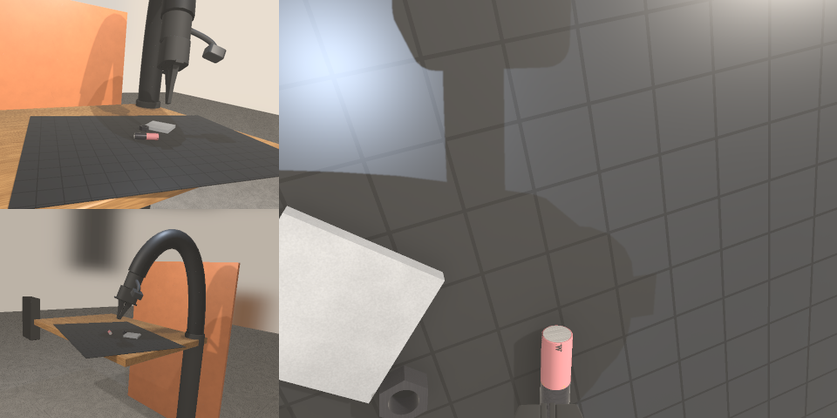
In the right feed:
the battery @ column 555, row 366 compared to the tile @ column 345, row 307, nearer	The tile.
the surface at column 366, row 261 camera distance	17.2 centimetres.
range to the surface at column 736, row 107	21.2 centimetres.
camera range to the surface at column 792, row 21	20.7 centimetres.
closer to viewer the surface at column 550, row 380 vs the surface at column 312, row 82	The surface at column 312, row 82.
